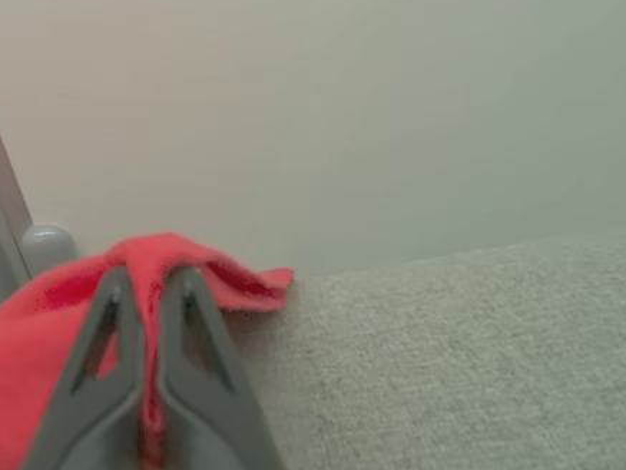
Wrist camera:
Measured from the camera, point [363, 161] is 0.513m away.
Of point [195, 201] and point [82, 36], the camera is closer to point [82, 36].
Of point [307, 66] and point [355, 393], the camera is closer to point [355, 393].
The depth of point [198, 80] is 0.453m.
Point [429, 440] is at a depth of 0.188m.
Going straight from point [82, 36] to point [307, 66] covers 0.144m.
